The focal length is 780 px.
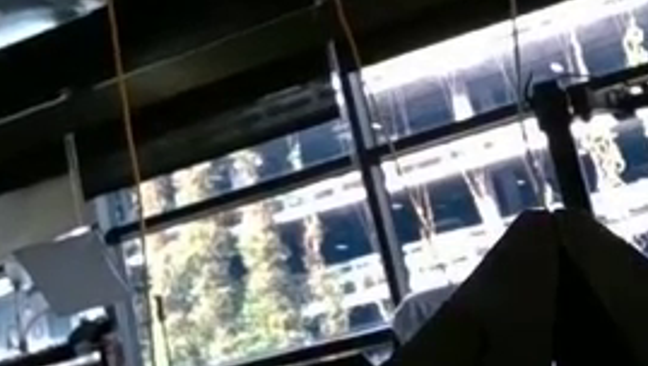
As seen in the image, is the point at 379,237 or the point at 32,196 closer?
the point at 379,237

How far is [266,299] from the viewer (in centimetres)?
363.1

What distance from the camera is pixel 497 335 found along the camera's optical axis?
2.70 inches

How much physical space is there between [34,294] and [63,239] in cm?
29.4

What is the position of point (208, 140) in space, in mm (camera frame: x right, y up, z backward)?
(-493, 194, -3637)

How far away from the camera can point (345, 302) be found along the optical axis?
3493 millimetres

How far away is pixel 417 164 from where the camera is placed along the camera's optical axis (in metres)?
3.351

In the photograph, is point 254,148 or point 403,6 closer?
point 403,6

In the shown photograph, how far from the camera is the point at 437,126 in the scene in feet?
10.774

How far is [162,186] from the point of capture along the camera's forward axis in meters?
3.754

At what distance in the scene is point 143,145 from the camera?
12.362 feet

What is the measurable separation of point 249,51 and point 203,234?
858mm

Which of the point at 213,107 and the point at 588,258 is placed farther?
the point at 213,107

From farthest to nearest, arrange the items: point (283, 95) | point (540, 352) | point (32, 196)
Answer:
point (32, 196)
point (283, 95)
point (540, 352)

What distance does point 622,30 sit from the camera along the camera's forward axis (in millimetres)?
2909

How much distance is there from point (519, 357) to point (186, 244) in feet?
12.326

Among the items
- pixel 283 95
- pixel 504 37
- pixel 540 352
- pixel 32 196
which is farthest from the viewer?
pixel 32 196

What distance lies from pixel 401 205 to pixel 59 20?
1.668 meters

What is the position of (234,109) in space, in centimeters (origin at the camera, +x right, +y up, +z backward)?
(-37.6, 32.9, -357.5)

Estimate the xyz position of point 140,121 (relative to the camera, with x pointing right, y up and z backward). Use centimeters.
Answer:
(-80.6, 28.7, -375.9)

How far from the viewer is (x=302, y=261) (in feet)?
11.679

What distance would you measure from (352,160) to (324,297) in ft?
2.037

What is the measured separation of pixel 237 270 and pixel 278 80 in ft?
2.873
